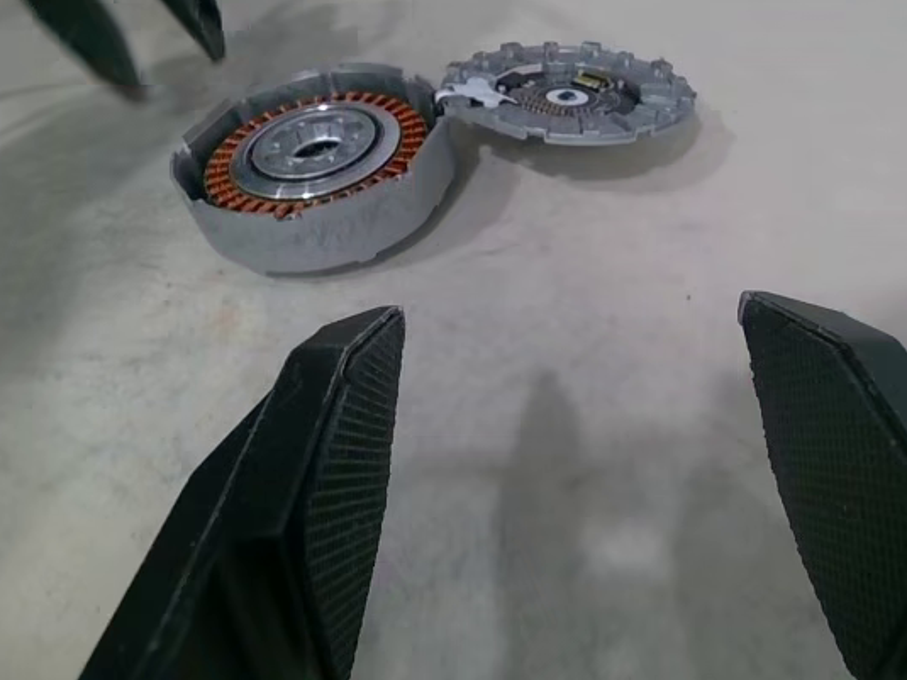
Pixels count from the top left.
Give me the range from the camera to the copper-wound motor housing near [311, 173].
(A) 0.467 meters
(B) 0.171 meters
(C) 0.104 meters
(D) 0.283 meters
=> (B)
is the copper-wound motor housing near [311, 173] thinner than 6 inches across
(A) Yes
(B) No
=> (A)
